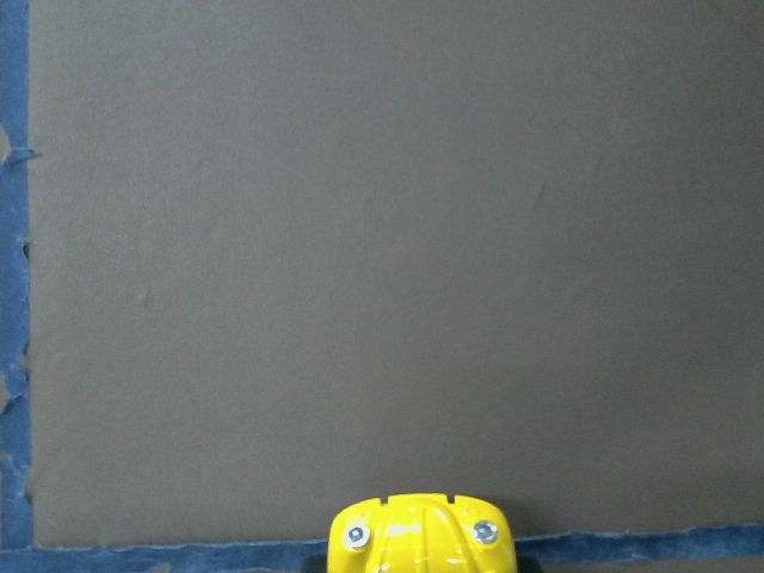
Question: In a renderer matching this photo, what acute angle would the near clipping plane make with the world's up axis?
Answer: 86 deg.

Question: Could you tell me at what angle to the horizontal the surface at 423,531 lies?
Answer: 38 deg.

